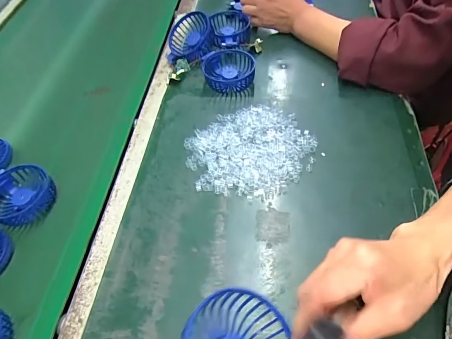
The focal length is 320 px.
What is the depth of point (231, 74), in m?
0.539
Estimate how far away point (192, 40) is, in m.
0.575
